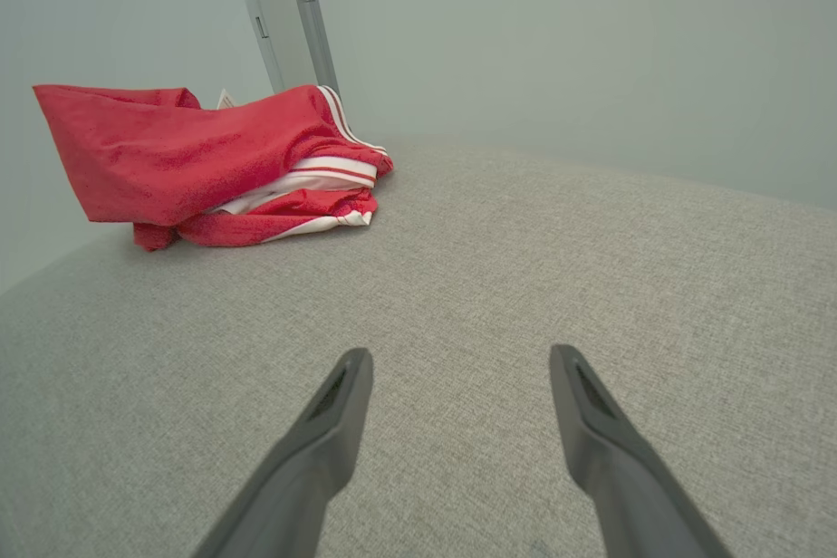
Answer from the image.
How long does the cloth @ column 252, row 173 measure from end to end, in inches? 9.5 in
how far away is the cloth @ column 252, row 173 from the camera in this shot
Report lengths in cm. 33.5 cm
